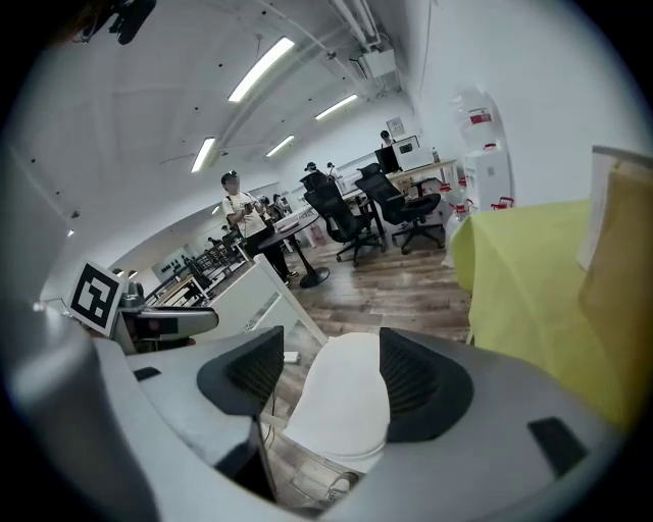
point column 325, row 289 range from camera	1.79 m
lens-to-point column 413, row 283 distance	1.27 m
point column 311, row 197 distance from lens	1.69 m
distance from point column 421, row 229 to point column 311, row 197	1.36 m
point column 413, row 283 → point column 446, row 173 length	2.58 m
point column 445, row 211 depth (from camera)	1.58 m
